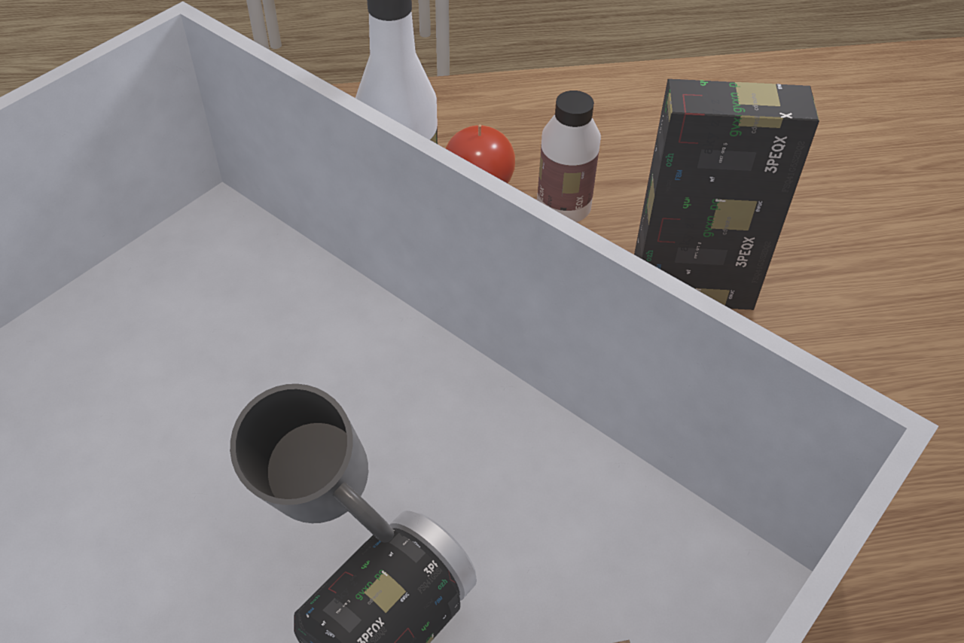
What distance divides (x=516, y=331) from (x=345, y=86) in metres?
0.389

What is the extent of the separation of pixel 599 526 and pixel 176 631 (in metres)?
0.274

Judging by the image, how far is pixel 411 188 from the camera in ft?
2.197

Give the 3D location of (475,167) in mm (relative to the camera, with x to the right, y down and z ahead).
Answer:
(-4, -98, 626)

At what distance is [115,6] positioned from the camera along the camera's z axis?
101.65 inches

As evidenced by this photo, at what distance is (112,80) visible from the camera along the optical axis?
71.6cm

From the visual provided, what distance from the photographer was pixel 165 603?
0.609 meters

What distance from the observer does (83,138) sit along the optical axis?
0.722m

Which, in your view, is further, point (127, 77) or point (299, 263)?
point (299, 263)

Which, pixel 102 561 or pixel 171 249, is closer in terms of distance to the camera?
pixel 102 561

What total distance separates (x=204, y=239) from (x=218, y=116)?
10.2cm

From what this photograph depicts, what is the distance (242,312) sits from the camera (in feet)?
2.506

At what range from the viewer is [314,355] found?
73.8cm

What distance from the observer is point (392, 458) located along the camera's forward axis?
68.0 cm

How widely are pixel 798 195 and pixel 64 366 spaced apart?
0.623 m

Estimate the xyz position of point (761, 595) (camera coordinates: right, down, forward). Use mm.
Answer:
(176, 173, 618)
